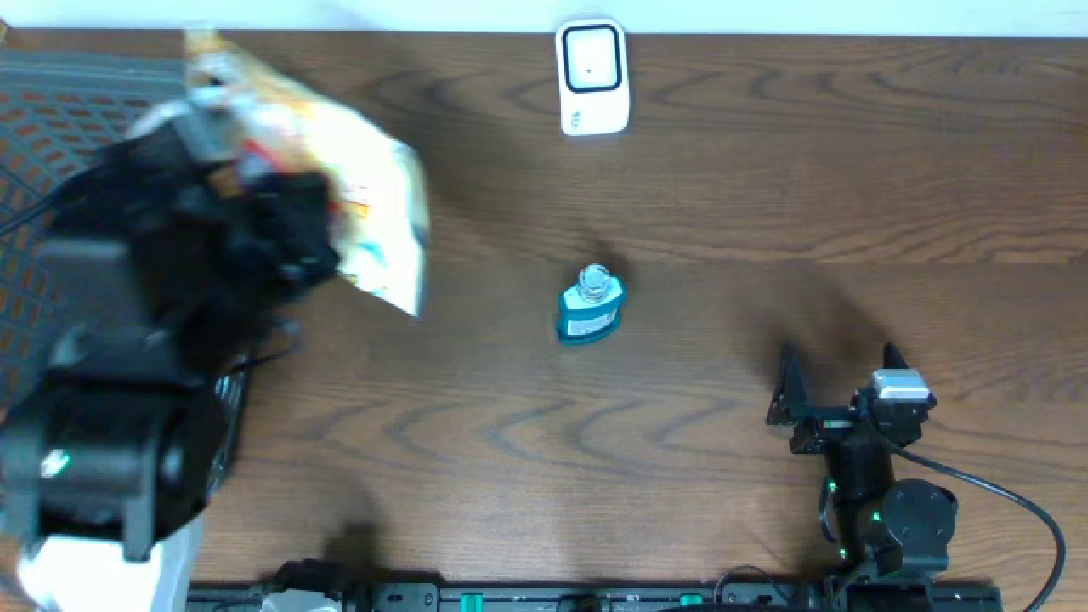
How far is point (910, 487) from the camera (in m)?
0.60
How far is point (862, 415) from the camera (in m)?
0.70
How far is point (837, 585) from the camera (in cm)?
65.8
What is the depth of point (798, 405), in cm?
70.0
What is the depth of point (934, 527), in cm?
59.1
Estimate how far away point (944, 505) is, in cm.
59.8
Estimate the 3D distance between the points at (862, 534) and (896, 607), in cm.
6.3
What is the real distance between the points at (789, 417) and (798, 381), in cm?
3.4
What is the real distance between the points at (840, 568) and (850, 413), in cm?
14.6
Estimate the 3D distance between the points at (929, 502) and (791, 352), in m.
0.19
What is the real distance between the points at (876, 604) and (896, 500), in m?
0.10
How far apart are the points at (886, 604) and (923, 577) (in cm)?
4.0
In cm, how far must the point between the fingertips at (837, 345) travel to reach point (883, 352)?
4.8
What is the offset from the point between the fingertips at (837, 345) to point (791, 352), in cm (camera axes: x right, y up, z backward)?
-5.1, -0.6, 1.8
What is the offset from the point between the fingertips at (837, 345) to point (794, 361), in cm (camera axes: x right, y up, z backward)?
-5.0, -1.3, 2.6
